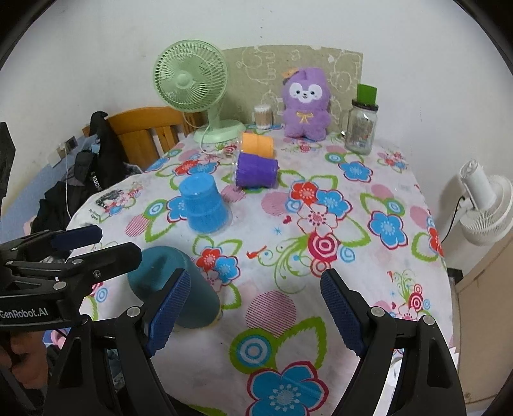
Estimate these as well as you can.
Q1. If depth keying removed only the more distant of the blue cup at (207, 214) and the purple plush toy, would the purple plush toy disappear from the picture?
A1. Yes

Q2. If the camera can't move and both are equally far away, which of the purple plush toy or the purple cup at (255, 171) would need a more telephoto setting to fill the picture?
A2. The purple cup

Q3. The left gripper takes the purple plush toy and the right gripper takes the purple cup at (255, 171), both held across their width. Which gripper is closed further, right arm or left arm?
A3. Right arm

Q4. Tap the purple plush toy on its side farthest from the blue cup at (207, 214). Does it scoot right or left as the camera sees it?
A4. Left

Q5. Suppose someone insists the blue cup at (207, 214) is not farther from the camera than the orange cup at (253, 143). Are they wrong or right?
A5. Right

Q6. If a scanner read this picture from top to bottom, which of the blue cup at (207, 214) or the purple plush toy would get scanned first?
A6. The purple plush toy

